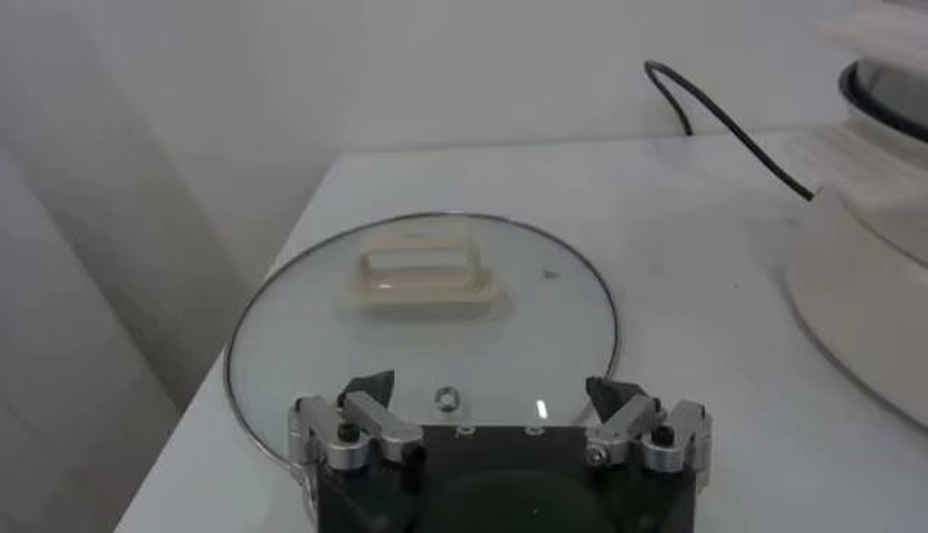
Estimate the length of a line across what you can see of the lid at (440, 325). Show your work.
True size ≈ 28.1 cm
Edges: (226, 354), (614, 303)
Apparent size = √((614 - 226)² + (354 - 303)²) = 391 px
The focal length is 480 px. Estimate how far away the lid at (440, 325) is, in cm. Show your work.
Depth = focal length · true size / apparent size = 480 · 28.1 / 391 = 34.5 cm
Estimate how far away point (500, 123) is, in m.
0.593
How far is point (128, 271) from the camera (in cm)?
73.9
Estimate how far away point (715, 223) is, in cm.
43.0
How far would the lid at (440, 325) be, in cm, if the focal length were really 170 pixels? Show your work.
Depth = focal length · true size / apparent size = 170 · 28.1 / 391 = 12.2 cm
